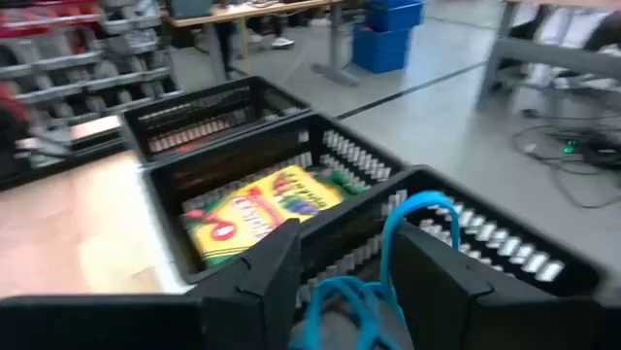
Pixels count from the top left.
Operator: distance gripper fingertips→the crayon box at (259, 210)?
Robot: 13 cm from the fingertips.
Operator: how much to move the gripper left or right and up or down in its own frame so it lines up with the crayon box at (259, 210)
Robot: The gripper should go 5 cm left and 5 cm down.
